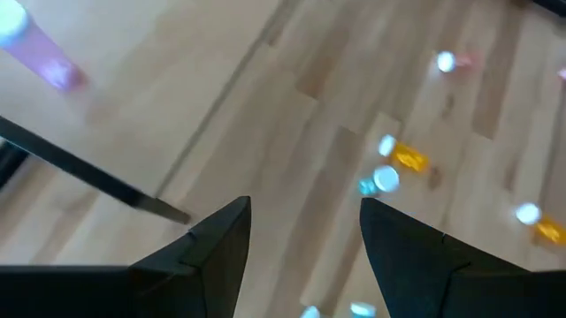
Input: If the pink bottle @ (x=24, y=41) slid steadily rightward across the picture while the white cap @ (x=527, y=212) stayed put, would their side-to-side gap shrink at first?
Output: yes
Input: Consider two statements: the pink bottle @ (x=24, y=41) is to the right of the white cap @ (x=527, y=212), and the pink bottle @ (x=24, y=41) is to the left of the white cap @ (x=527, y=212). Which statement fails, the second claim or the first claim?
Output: the first claim
